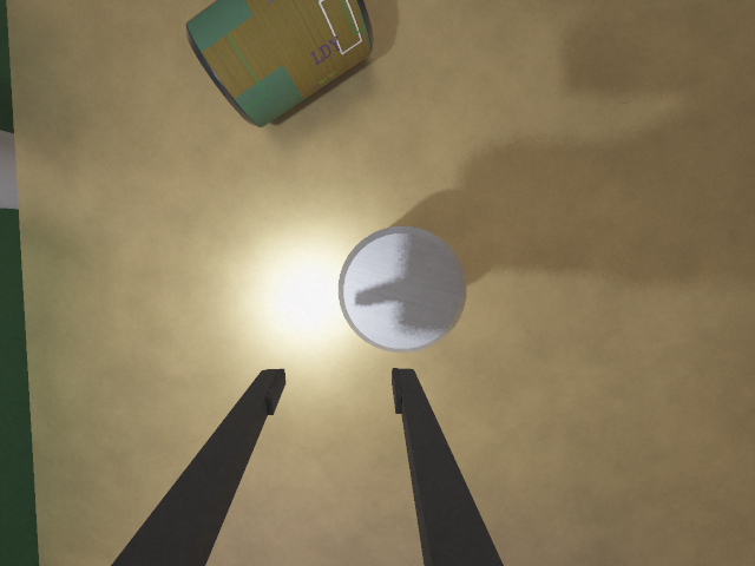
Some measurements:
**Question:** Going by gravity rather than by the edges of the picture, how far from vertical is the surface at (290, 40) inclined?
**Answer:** approx. 54°

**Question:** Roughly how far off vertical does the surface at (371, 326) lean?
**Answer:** approx. 90°

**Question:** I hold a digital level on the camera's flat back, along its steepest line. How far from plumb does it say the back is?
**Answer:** approx. 82°

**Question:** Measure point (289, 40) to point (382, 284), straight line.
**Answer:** approx. 16.8 cm

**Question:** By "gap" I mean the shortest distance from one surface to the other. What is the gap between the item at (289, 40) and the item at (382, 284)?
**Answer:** approx. 11.7 cm

